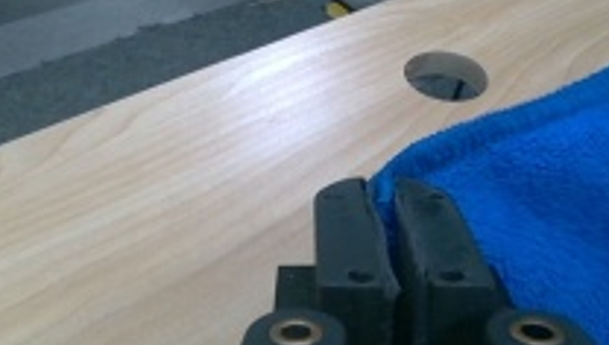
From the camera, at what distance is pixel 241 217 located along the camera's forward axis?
0.29 m

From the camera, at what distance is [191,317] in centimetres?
25.3

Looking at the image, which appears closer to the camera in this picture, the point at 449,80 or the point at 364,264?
the point at 364,264

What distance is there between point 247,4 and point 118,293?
4.449 ft

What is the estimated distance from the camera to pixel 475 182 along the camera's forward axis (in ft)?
0.38

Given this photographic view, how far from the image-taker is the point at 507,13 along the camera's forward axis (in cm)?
43.0

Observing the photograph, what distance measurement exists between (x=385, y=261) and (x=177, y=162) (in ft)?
0.80

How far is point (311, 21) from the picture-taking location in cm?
149.2

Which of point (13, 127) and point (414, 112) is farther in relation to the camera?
point (13, 127)

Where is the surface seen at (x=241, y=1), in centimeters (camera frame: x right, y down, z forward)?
(-15.1, -41.0, 154.4)

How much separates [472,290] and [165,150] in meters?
0.27

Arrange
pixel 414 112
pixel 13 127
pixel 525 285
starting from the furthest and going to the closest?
pixel 13 127, pixel 414 112, pixel 525 285

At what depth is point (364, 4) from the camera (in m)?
1.49

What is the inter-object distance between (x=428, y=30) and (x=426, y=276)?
0.35m

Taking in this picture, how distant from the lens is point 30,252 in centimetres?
27.4

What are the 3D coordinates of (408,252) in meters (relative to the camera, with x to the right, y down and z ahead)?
(0.014, 0.011, 0.087)

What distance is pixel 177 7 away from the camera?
59.56 inches

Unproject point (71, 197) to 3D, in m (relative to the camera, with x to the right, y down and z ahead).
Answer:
(-0.108, 0.012, 0.298)

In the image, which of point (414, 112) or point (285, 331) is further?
point (414, 112)

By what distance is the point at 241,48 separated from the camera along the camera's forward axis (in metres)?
1.41

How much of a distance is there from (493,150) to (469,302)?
49mm

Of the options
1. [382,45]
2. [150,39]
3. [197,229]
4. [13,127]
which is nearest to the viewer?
[197,229]
